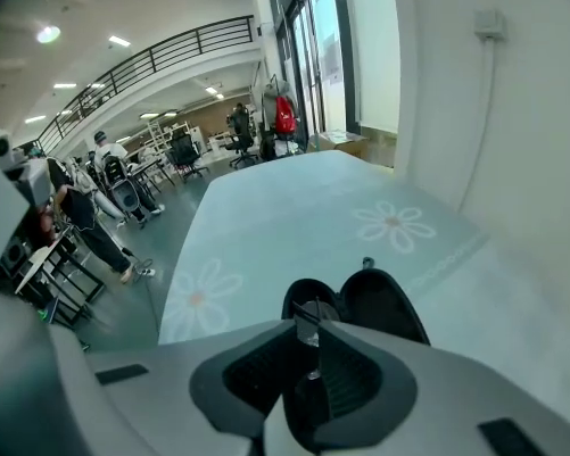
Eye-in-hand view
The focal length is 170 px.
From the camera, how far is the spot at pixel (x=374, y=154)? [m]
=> 1.40 m.
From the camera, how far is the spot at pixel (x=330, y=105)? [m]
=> 1.77 m.
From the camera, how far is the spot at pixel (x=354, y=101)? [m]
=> 1.30 m.
